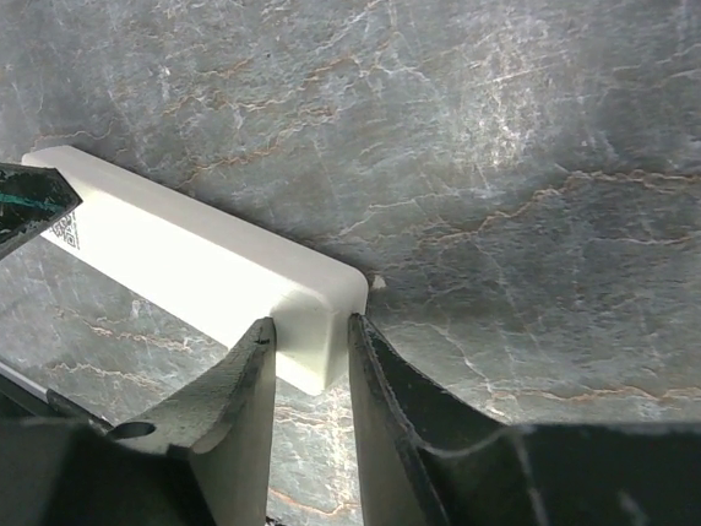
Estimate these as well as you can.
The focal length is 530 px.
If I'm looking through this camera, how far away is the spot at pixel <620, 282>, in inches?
I'd estimate 4.6 in.

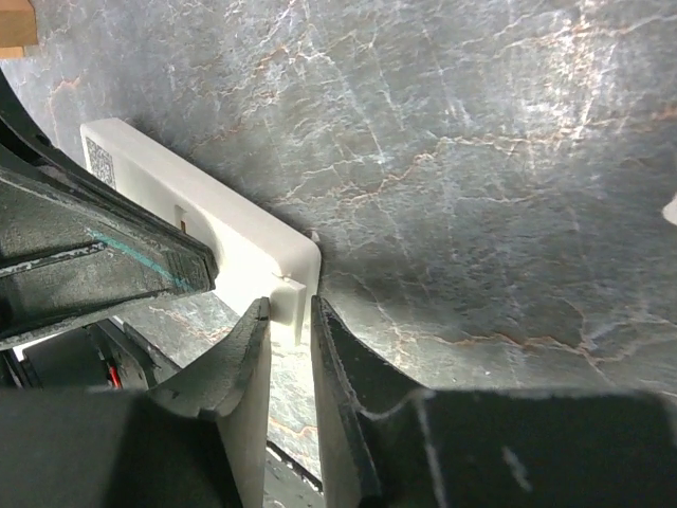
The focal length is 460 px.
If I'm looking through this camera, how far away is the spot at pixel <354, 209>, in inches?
I'd estimate 5.4 in.

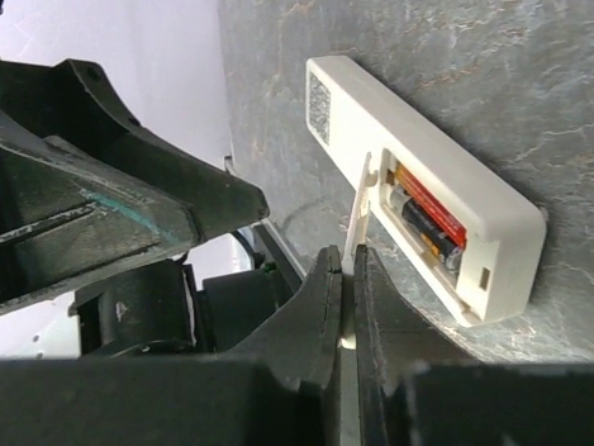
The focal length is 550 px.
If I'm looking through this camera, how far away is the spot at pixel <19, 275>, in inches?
I'd estimate 8.1 in.

